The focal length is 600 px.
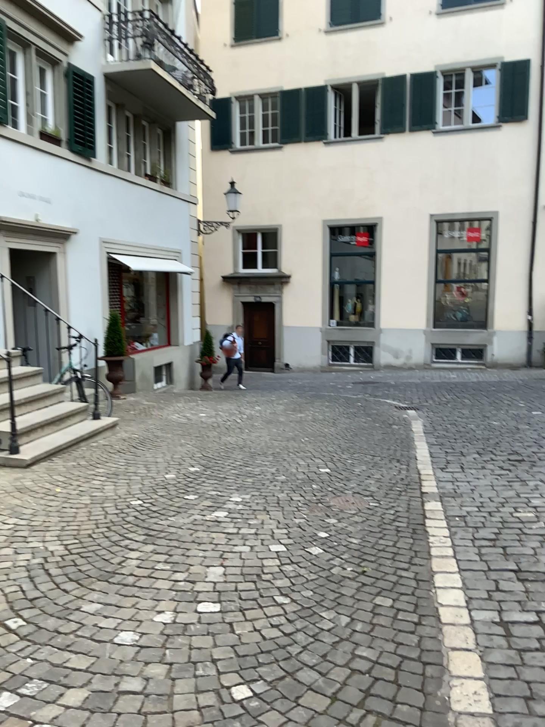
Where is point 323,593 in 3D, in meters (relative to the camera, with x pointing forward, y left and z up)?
(3.12, -0.26, -1.20)

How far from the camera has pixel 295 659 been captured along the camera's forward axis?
2.53m

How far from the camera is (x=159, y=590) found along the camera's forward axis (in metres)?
3.12

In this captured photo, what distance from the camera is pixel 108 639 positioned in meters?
2.65

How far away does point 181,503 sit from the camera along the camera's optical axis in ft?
15.0

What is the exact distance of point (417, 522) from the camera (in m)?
4.19

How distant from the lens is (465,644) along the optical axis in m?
2.63

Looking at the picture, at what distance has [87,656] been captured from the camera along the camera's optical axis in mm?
2518

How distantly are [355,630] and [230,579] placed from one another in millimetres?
792

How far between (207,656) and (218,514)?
1834 mm

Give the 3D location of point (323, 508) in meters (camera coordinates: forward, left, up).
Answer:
(4.49, -0.37, -1.09)

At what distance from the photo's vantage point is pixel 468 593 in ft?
10.2

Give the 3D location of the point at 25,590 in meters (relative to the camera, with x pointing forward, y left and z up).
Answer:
(3.12, 1.28, -1.19)

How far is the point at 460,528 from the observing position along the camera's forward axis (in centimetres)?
406
